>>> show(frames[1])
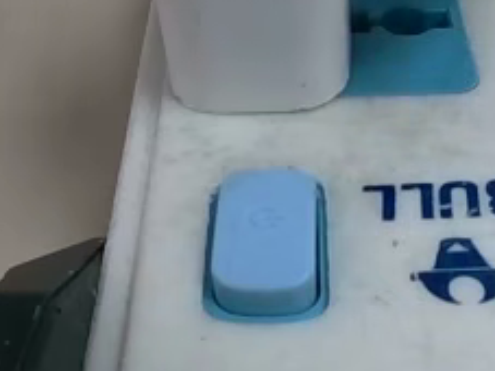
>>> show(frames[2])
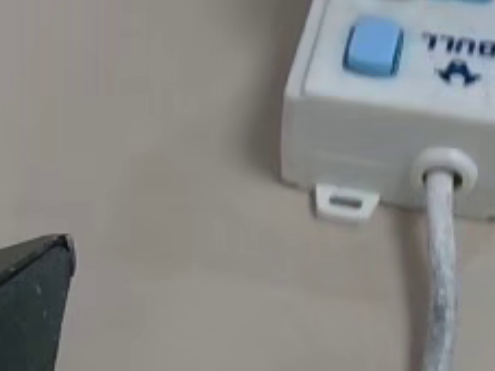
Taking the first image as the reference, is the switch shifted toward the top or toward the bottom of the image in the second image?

toward the top

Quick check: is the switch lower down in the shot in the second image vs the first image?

no

